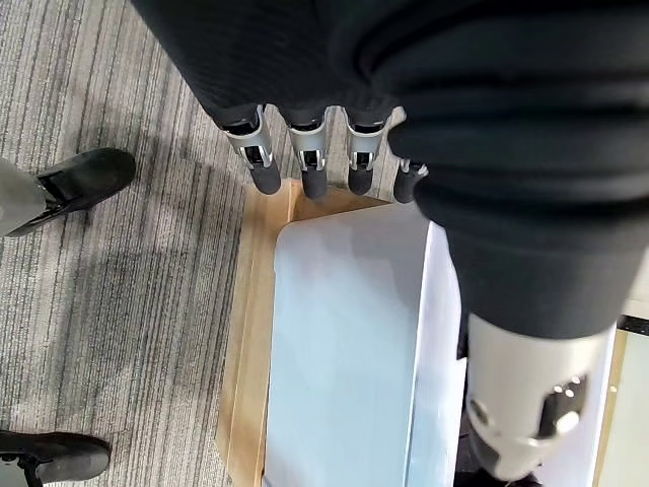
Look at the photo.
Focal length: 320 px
Q1. What depth would a depth sensor at the camera report for the spot at pixel (269, 64)? [centimetres] Just the number.
A1. 6.8

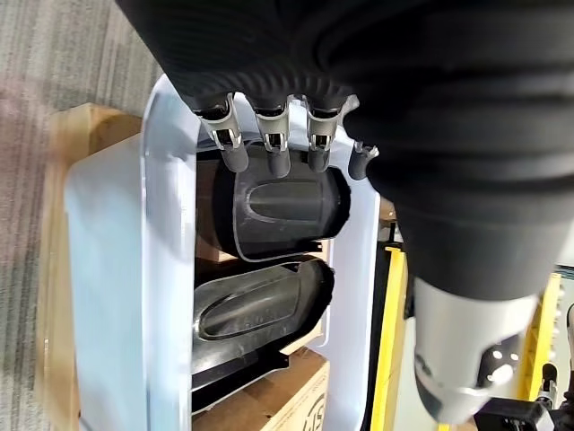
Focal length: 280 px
Q2. What depth would a depth sensor at the camera report for the spot at pixel (68, 147)? [centimetres] Just the number.
A2. 38.1

